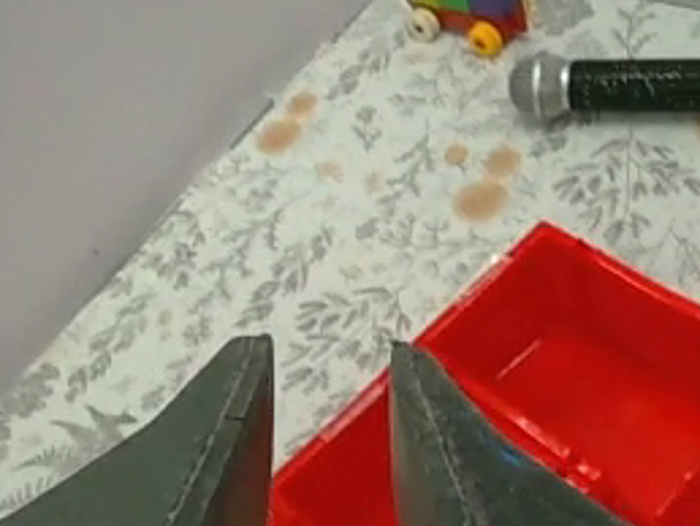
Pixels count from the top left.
Q: Please tell me the depth of the black microphone near [674, 82] as seen from the camera. No need to be exact. Answer in a sentence.
A: That's 759 millimeters.
Q: Taking 300 millimeters as the threshold, is the red tray near [579, 364] beyond it from the camera? Answer yes or no.
A: Yes.
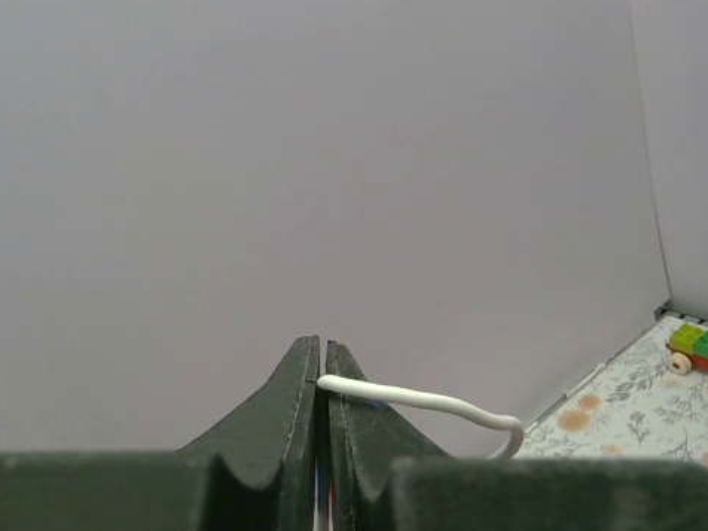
Q: Please tell me the depth of the spot at pixel [258, 198] as seen from the camera. No need to be exact. Answer in a sentence.
A: That's 558 millimeters.
Q: Taking 310 millimeters as the threshold, is the spot at pixel [186, 165] beyond it from the camera? Answer yes or no.
A: Yes.
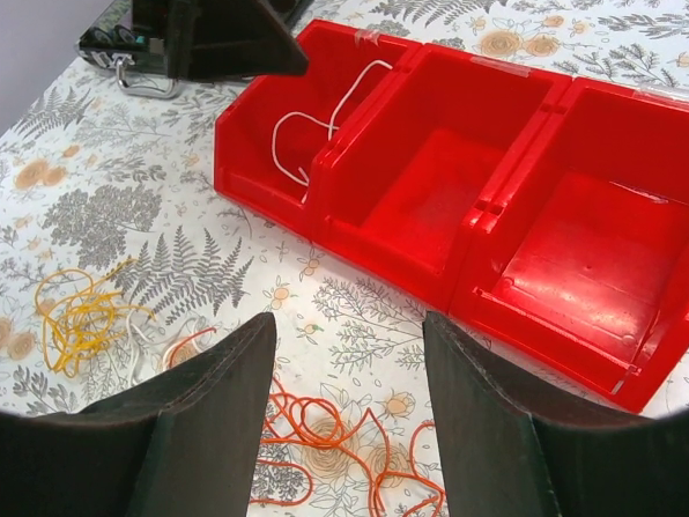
Q: Please tell me the depth of the spot at pixel [570, 230] as seen from the camera. No need to be exact. Answer in a sentence.
A: That's 333 millimeters.
Q: Taking 700 millimeters as the threshold, is the spot at pixel [234, 280] beyond it from the camera? Answer yes or no.
A: No.
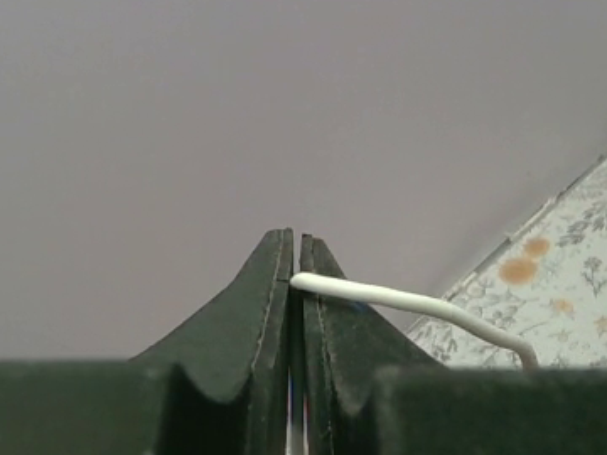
Q: Please tell me the depth of the spot at pixel [462, 155] as seen from the camera. No need to be exact. Answer in a sentence.
A: That's 698 millimeters.
Q: Taking 1700 millimeters as the threshold, is the spot at pixel [365, 270] beyond it from the camera? Answer yes or no.
A: No.
